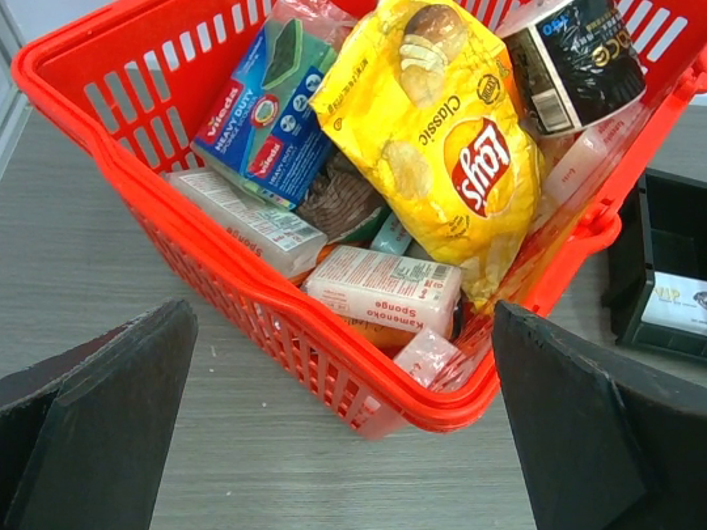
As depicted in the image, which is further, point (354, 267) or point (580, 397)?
point (354, 267)

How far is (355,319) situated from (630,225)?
0.292m

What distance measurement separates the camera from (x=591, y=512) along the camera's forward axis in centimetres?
9.1

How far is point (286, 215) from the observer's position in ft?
1.292

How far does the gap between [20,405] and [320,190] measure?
1.097 ft

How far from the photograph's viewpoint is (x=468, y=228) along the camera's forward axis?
396 mm

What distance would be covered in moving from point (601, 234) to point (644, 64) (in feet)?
0.978

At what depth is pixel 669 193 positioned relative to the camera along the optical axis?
0.516 meters

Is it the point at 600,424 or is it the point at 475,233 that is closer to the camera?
the point at 600,424

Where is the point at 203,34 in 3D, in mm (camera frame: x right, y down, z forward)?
(-112, -173, 379)

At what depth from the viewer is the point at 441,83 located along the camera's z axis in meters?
0.397

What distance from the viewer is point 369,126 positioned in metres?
0.361

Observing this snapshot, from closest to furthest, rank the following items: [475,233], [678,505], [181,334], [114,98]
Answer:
[678,505], [181,334], [114,98], [475,233]

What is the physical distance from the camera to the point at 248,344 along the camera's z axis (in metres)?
0.459

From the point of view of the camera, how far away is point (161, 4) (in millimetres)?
329

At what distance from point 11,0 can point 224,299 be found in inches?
19.28

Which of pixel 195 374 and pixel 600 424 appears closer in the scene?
pixel 600 424

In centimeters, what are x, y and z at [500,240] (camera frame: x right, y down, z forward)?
(12.0, -2.0, 41.9)

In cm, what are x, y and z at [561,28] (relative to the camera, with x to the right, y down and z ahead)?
(16.6, -19.0, 40.4)

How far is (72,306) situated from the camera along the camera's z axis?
0.461 meters

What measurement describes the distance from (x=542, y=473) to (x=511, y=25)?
40.9cm

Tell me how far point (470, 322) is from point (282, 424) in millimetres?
178

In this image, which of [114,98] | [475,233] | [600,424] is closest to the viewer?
[600,424]
